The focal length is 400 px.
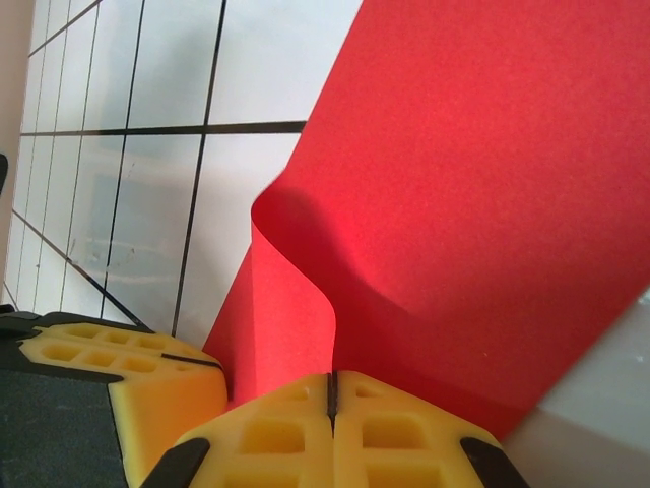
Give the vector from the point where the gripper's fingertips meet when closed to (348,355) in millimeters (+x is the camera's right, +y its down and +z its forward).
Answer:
(4, -6, 13)

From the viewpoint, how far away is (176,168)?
7.47 inches

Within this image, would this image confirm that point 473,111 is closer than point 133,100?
Yes

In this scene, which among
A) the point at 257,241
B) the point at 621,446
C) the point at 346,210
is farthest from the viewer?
the point at 257,241

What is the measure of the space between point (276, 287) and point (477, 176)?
68 mm

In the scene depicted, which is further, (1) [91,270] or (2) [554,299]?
(1) [91,270]

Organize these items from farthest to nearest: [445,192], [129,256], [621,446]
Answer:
[129,256], [445,192], [621,446]

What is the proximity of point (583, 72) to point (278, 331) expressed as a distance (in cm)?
9.9

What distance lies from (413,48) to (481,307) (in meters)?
0.06

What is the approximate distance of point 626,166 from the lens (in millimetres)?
66

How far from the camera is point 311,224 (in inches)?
4.67

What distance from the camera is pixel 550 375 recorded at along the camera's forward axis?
7.3 centimetres

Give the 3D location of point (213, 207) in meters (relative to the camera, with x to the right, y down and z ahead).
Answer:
(-0.045, -0.016, 0.163)

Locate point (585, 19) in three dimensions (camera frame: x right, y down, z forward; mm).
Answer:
(47, -41, 71)

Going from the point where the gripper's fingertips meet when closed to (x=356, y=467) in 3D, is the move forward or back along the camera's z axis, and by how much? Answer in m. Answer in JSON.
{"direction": "back", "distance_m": 0.038}

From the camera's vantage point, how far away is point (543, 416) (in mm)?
74

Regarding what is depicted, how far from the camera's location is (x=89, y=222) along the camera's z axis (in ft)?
0.92

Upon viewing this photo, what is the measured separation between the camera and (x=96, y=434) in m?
0.11

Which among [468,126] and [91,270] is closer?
[468,126]

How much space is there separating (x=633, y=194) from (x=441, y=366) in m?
0.05

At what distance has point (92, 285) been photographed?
0.27 metres

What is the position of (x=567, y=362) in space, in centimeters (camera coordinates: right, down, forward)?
(4.3, 2.0, 7.1)

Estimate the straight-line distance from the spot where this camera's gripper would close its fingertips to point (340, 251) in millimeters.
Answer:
38

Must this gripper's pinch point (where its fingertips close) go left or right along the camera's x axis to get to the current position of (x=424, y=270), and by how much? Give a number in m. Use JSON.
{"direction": "right", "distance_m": 0.021}

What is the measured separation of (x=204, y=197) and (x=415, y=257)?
10.7cm

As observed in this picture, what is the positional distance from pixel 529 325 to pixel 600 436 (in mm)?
21

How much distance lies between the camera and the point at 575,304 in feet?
0.23
